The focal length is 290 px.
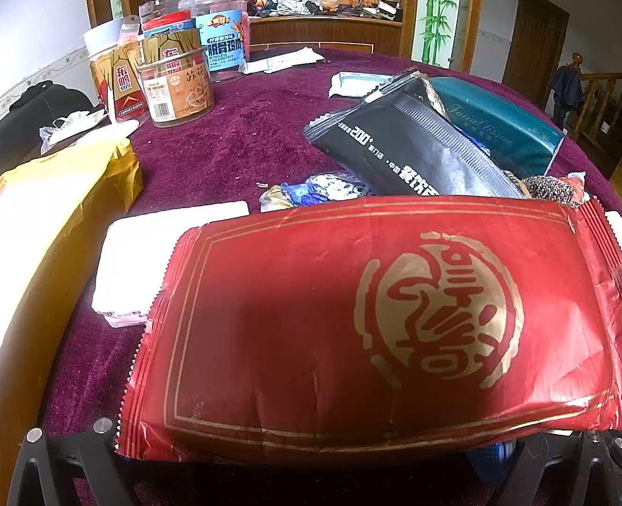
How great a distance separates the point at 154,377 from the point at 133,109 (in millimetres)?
405

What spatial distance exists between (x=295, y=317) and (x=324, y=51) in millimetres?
598

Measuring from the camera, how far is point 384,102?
0.373 ft

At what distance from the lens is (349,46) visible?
88.8 cm

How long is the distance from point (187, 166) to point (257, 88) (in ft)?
0.660

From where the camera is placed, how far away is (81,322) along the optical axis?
119mm

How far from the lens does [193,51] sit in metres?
0.237

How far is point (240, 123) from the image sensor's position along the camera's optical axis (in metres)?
0.259

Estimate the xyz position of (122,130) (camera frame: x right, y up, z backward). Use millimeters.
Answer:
(-241, 164, -291)

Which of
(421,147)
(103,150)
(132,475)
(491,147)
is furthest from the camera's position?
(491,147)

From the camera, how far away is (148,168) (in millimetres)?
220

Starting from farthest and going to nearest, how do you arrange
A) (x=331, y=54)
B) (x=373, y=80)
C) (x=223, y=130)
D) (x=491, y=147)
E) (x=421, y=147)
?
(x=331, y=54)
(x=373, y=80)
(x=223, y=130)
(x=491, y=147)
(x=421, y=147)

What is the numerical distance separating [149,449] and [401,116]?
5.71 inches

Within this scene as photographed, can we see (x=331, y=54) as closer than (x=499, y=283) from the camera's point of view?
No

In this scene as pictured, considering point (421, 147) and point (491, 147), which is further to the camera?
point (491, 147)

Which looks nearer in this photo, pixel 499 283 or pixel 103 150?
pixel 499 283

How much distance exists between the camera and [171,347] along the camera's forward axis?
0.212ft

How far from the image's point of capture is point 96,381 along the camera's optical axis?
0.098 m

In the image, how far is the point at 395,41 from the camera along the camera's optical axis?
85.2 centimetres

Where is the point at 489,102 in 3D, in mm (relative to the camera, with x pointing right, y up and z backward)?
(165, 146, -206)

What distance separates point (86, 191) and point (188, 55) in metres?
0.203

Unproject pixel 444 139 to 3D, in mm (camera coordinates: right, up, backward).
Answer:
(53, 47, -101)

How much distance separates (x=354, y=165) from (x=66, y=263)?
15.6cm
